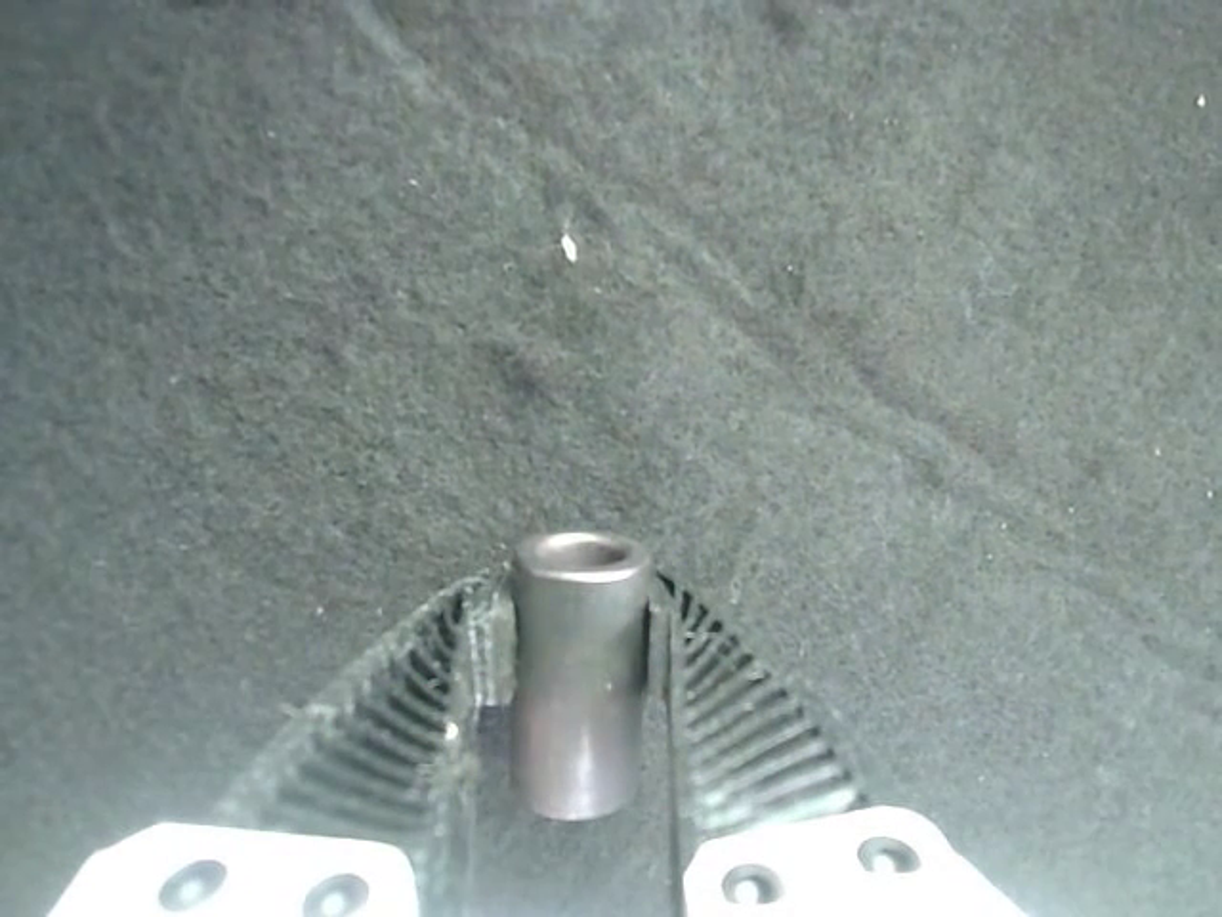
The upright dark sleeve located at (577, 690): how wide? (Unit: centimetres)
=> 1.8 centimetres
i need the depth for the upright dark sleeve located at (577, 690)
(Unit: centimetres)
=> 11.5 centimetres
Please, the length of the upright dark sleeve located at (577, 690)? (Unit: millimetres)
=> 39 millimetres
